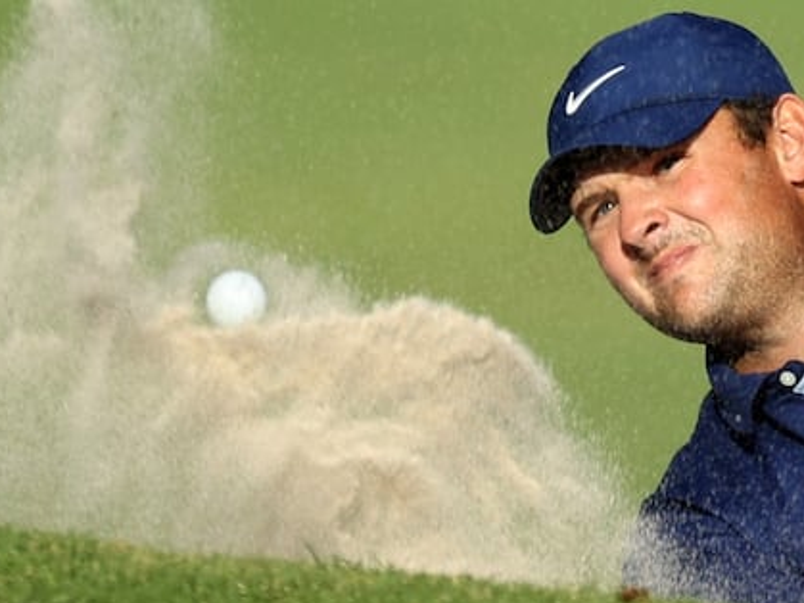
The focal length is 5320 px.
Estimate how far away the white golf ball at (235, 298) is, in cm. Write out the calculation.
Edges: (204, 298), (267, 298)
Actual span ≈ 24.1 cm
Span in the image = 267 - 204 = 63 px
Distance = focal length · actual span / span in the image = 5320 · 24.1 / 63 = 2035.1 cm
